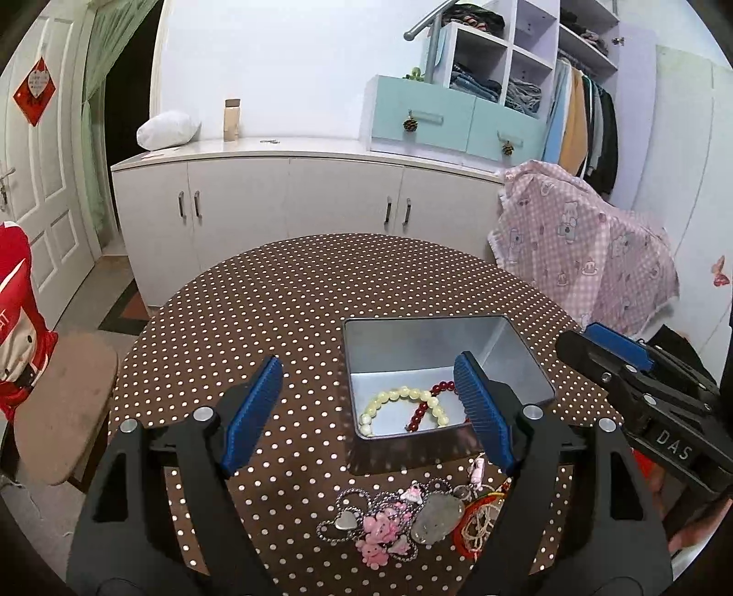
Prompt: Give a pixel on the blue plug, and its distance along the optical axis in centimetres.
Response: There isn't a blue plug in this view.

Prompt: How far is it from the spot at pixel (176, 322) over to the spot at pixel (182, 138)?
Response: Around 117.0 cm

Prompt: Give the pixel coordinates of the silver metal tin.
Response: (414, 322)

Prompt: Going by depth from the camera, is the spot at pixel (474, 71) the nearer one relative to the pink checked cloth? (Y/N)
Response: N

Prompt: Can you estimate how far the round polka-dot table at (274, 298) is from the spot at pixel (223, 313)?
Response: Around 6.1 cm

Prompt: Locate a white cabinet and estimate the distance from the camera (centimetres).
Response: (293, 201), 90.3 cm

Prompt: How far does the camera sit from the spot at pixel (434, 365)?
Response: Around 24.8 cm

